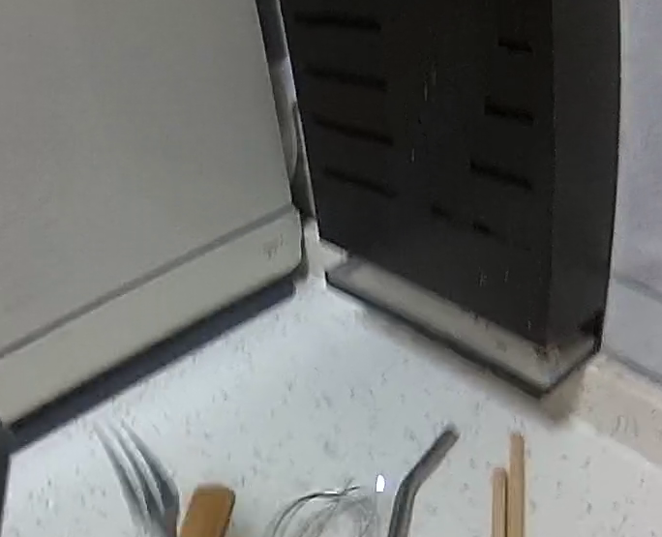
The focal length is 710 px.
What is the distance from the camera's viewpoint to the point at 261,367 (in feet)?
1.481

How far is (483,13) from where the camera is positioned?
279 millimetres

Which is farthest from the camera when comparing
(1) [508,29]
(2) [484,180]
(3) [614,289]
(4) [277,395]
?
(4) [277,395]

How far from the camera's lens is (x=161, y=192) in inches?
16.67

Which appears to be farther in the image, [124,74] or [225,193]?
[225,193]

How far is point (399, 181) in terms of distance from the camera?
36.0 cm

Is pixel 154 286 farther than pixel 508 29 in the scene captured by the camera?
Yes

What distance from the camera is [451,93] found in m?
0.311

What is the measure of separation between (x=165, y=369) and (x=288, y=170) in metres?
0.162

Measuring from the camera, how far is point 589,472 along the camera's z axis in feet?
1.145

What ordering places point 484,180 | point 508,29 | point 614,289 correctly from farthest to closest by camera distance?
1. point 614,289
2. point 484,180
3. point 508,29

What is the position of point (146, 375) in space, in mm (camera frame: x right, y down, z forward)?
(-118, 68, 453)

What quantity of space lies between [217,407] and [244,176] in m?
0.149

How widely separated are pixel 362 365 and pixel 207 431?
103mm

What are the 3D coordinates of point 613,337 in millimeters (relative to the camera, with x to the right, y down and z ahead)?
(148, 30, 359)

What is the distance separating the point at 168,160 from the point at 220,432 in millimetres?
163

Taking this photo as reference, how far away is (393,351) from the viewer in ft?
1.481

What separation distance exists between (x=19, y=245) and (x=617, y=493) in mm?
340

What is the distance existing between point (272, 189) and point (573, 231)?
0.756 feet

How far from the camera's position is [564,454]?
0.362 meters

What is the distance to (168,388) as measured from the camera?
0.441 m

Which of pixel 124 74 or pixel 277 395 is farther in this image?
pixel 277 395

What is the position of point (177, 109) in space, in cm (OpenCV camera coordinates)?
(-8.7, -9.5, 41.3)
